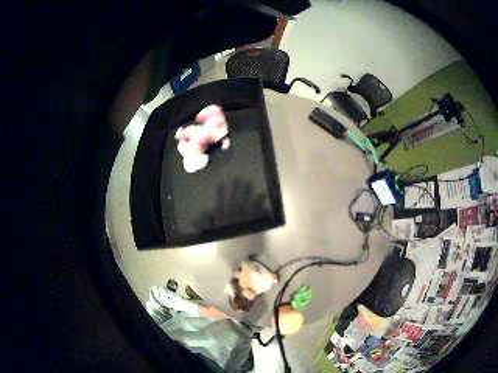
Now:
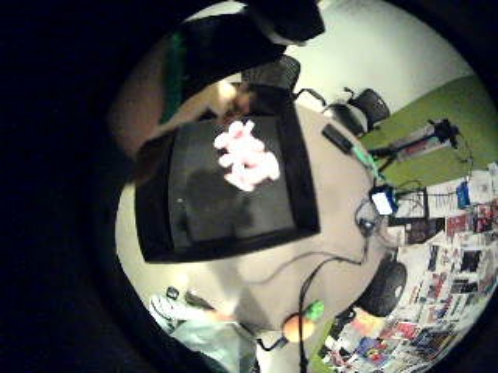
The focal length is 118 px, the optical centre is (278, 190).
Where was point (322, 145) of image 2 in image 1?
[310, 131]
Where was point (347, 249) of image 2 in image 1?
[344, 246]
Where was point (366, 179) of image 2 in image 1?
[364, 166]
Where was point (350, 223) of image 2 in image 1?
[346, 215]
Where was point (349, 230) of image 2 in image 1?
[344, 225]
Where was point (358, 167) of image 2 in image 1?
[354, 152]
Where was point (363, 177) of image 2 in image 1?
[360, 164]
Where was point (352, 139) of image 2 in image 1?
[346, 122]
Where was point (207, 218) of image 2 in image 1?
[191, 213]
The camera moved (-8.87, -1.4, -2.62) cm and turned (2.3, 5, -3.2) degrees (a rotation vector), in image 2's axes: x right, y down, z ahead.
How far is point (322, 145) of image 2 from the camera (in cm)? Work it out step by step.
Match in image 1: (310, 131)
Lens distortion: too large to triangulate
Depth ~ 45.9 cm
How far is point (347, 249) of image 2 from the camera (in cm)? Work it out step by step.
Match in image 1: (344, 246)
Lens distortion: too large to triangulate
Depth ~ 37.1 cm
